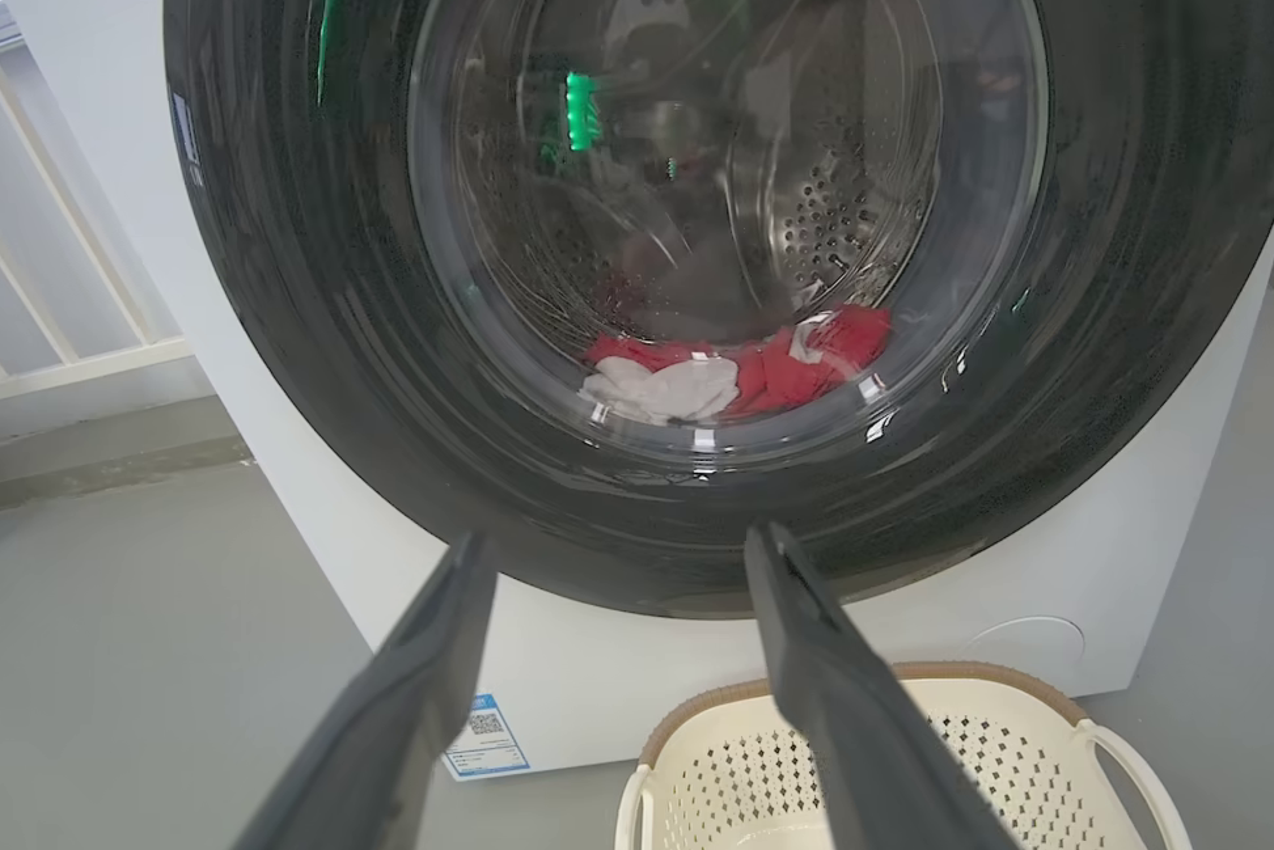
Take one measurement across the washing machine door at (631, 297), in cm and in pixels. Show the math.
Actual size ≈ 44.9 cm
Opposite edges: (228, 297), (1235, 297)
Size in pixels = 1235 - 228 = 1007 px
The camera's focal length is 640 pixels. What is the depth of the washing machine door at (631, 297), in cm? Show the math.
Depth = focal length × actual size / size in pixels = 640 × 44.9 / 1007 = 28.5 cm
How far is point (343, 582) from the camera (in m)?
0.409
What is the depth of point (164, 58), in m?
0.238
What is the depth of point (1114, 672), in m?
0.477
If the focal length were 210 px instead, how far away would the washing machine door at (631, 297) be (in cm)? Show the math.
Depth = focal length × actual size / size in pixels = 210 × 44.9 / 1007 = 9.4 cm
